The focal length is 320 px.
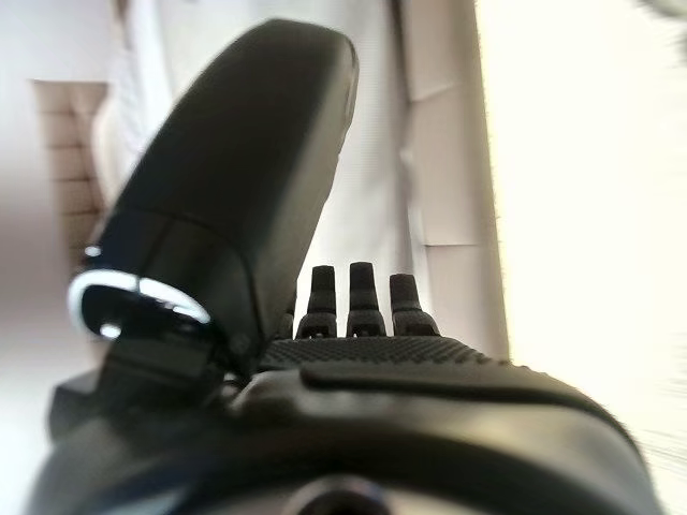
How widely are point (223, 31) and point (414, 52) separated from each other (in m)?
0.30

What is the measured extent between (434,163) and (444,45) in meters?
0.16

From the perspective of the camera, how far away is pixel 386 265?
52.4 cm

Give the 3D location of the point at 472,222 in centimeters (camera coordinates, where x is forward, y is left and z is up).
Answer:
(48.7, -23.2, 4.9)

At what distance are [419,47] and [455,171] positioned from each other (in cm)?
18.7

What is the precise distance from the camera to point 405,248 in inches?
20.85

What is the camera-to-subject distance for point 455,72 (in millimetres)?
467

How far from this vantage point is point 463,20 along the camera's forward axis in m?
0.47

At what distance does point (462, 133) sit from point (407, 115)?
85 mm

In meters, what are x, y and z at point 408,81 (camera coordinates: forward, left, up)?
(0.490, -0.136, 0.262)

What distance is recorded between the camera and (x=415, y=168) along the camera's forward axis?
504mm

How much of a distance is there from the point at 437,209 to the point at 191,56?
21.31 inches

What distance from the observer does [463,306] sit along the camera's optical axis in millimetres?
510

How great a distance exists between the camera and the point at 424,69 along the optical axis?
479 millimetres

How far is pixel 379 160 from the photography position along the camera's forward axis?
489mm

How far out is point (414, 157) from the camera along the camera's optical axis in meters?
0.50

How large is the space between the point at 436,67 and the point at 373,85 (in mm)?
98

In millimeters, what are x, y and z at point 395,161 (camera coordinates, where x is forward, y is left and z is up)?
(509, -122, 148)
